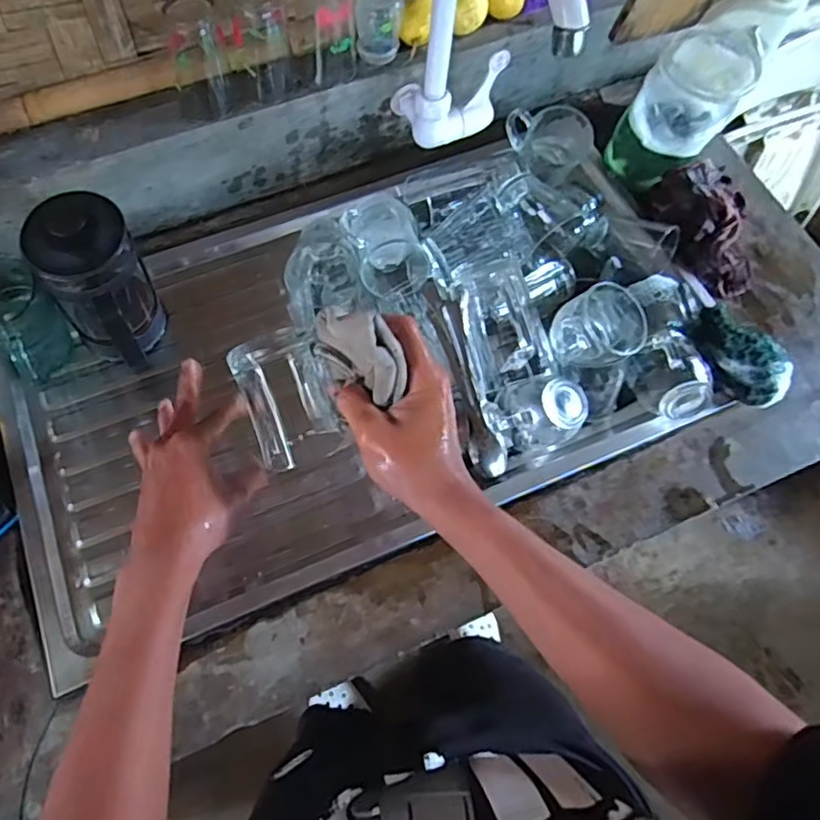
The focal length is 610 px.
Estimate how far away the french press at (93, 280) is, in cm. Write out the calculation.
Edges: (39, 204), (145, 365)
Physical span ~ 18.3 cm
Span in pixels = sqrt((145 - 39)**2 + (365 - 204)**2) = 193 px
Distance = focal length * physical span / span in pixels = 610 * 18.3 / 193 = 57.8 cm
